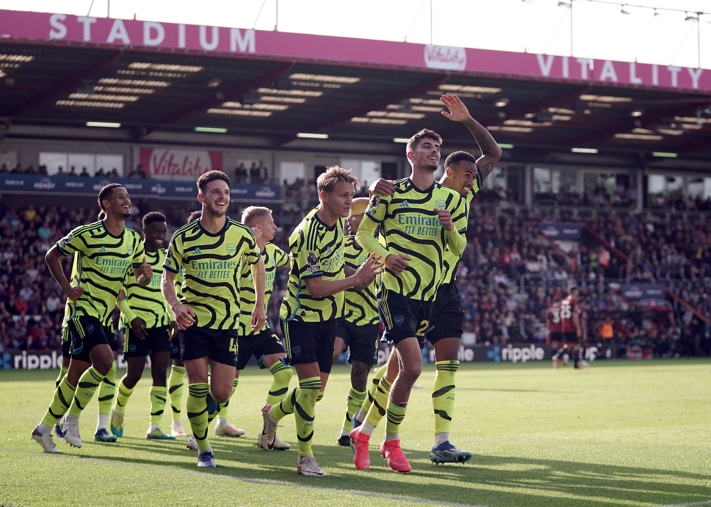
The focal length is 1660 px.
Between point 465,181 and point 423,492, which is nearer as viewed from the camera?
point 423,492

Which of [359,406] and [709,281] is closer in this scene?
[359,406]

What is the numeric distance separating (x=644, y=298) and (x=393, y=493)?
6065 centimetres

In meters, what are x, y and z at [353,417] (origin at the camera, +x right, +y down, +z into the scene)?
(-0.02, 1.68, 16.98)

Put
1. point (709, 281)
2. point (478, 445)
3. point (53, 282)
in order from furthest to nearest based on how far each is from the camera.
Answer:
point (709, 281)
point (53, 282)
point (478, 445)

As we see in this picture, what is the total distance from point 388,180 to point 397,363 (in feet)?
6.76

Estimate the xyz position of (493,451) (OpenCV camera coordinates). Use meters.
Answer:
(1.29, 1.84, 15.50)

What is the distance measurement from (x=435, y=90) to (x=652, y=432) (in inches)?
1662

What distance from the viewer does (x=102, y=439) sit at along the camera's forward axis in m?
17.2

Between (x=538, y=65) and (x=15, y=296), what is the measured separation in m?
19.9

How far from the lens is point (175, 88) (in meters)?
58.7

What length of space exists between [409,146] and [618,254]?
210 feet

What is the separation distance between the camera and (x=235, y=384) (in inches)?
717

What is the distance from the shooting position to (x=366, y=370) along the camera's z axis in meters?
17.1

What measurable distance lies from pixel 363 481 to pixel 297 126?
2353 inches

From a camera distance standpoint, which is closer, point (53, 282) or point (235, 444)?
point (235, 444)

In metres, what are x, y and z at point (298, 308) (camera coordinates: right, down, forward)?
(-0.46, 0.44, 13.37)

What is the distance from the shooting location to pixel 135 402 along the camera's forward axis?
2642cm

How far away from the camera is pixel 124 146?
231 ft

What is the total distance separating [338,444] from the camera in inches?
658

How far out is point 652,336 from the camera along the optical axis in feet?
214

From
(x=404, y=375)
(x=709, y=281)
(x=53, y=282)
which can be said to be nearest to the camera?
(x=404, y=375)

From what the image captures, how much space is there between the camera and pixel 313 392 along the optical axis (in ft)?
43.3
